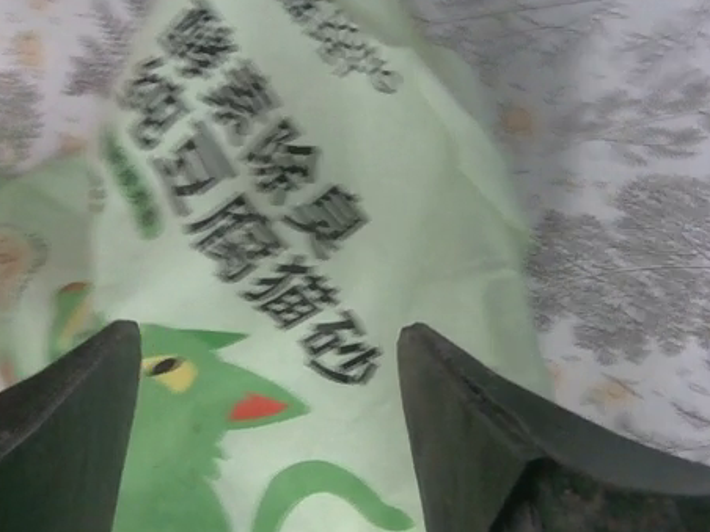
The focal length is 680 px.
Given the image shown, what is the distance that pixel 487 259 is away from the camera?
9.75 inches

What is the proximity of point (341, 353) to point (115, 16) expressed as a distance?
0.711 feet

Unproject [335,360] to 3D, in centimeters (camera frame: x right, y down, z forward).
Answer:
(-0.8, 3.5, 25.3)

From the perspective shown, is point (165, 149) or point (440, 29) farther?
point (440, 29)

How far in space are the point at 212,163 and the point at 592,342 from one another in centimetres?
19.3

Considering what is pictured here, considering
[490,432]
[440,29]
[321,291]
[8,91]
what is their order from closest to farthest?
[490,432]
[321,291]
[440,29]
[8,91]

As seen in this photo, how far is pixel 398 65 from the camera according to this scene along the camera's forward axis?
0.741 feet

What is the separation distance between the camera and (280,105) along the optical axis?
8.99 inches

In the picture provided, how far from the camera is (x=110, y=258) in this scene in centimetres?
25.3

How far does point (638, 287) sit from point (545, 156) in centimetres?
7.1

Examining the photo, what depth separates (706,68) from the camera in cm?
29.9

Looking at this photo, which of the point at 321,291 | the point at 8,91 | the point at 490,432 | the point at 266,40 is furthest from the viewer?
the point at 8,91

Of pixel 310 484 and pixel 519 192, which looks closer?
pixel 310 484

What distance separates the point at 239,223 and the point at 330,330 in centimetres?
5.1

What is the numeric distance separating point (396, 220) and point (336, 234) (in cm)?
2.1

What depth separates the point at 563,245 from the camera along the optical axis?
319 mm

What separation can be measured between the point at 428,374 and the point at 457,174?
13.2cm

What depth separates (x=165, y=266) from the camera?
0.810ft

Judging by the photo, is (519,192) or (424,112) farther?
(519,192)

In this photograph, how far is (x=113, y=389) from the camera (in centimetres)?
11.6

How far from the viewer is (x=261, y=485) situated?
270 mm

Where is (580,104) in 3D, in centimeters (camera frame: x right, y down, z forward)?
(9.7, -7.1, 30.8)

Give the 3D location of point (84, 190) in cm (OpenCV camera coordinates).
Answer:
(-14.7, -4.1, 35.2)
